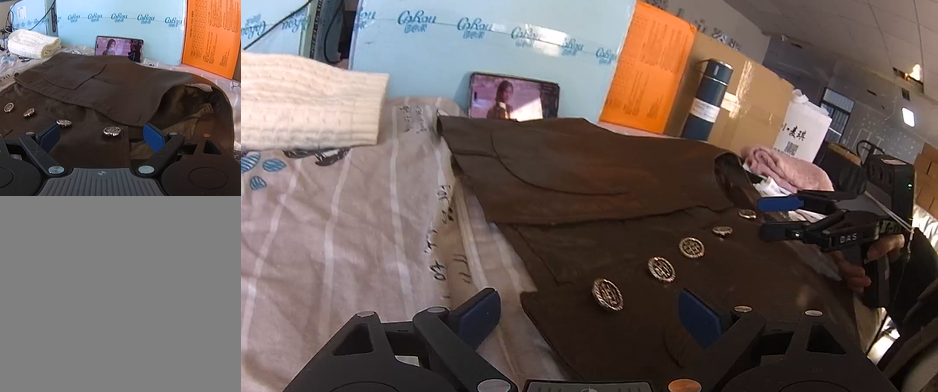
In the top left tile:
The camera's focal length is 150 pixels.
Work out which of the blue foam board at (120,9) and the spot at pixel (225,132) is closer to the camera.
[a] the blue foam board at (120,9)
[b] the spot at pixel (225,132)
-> b
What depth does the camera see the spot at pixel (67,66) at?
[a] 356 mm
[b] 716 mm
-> a
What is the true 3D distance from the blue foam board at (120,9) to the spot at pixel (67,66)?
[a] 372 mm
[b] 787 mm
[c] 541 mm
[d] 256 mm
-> d
